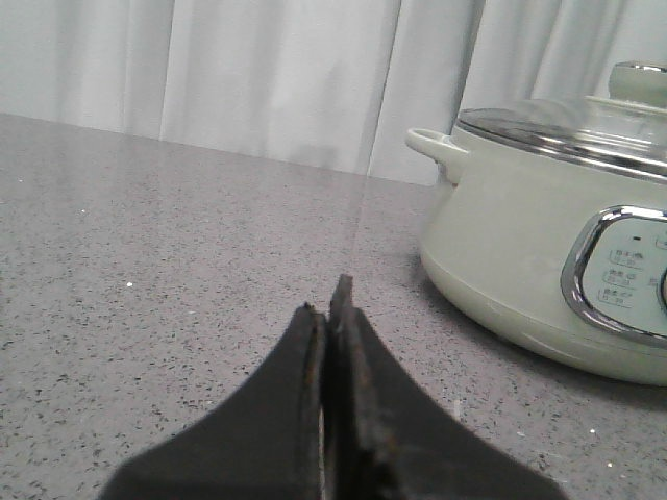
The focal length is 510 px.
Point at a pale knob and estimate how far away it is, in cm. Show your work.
Pixel: (637, 82)
Edges: (636, 102), (641, 61)
Size in the image = √((641 − 636)² + (102 − 61)²) = 41 px
Actual size ≈ 2.7 cm
Depth = focal length × actual size ÷ size in the image = 510 × 2.7 ÷ 41 = 33.6 cm
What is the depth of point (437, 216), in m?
0.384
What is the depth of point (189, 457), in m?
0.056
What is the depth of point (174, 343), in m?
0.289
